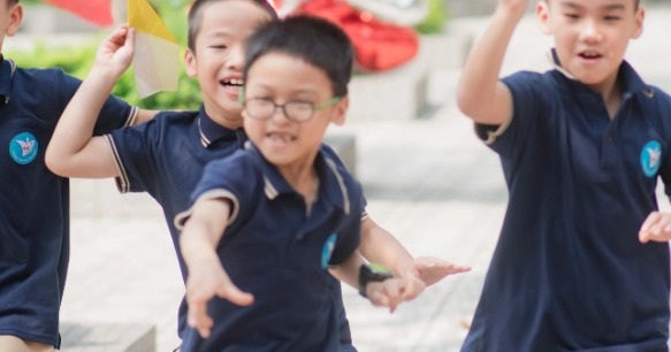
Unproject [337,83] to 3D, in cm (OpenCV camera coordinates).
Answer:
(0, -18, 705)

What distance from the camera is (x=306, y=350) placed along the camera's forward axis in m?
7.10

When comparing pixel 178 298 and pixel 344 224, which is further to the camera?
pixel 178 298

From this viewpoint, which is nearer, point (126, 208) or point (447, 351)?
point (447, 351)

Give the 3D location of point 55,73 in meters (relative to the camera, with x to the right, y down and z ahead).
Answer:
(-0.68, -0.25, 8.63)

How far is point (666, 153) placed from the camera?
7.85 m

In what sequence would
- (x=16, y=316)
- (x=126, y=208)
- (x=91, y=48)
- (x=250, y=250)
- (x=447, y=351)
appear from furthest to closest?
(x=91, y=48) > (x=126, y=208) > (x=447, y=351) > (x=16, y=316) > (x=250, y=250)

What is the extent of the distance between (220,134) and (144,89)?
0.20 m

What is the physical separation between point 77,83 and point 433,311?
7.63 meters

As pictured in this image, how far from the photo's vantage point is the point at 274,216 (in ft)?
23.0

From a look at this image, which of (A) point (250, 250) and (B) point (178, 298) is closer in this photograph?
(A) point (250, 250)

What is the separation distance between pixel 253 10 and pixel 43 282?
1032 millimetres

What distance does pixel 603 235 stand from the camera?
773 cm

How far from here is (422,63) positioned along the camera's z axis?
3376 centimetres

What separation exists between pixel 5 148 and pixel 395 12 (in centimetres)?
1894

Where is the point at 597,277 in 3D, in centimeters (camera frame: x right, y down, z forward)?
(57, 22, 773)

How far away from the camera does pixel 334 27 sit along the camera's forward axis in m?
7.17

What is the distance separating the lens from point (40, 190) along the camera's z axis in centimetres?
841

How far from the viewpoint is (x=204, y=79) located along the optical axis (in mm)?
7845

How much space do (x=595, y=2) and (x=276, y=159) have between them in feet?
3.13

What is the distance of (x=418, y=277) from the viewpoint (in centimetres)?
726

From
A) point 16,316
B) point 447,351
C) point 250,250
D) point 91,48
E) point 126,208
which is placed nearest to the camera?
point 250,250

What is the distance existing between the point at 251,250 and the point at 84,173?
0.99 m
